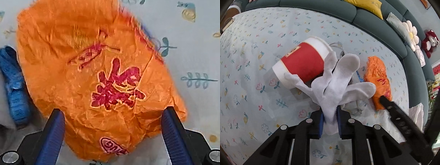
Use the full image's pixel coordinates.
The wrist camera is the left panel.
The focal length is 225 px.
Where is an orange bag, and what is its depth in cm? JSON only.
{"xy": [93, 62], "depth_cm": 13.7}
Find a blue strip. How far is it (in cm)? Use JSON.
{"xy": [12, 83], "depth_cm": 16.2}
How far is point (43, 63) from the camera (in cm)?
14.7
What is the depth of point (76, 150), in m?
0.119
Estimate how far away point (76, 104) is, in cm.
12.2
